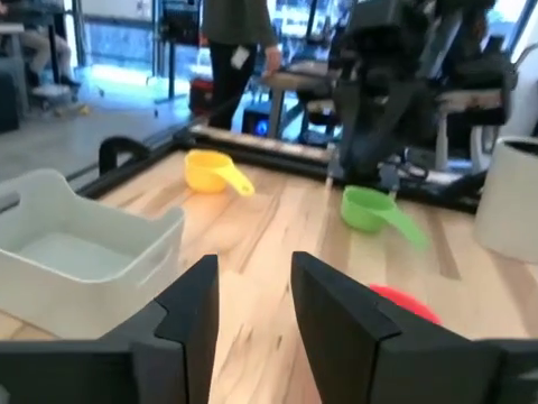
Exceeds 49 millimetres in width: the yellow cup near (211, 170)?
yes
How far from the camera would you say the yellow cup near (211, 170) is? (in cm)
That's 56.5 centimetres.
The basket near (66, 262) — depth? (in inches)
15.6 inches.
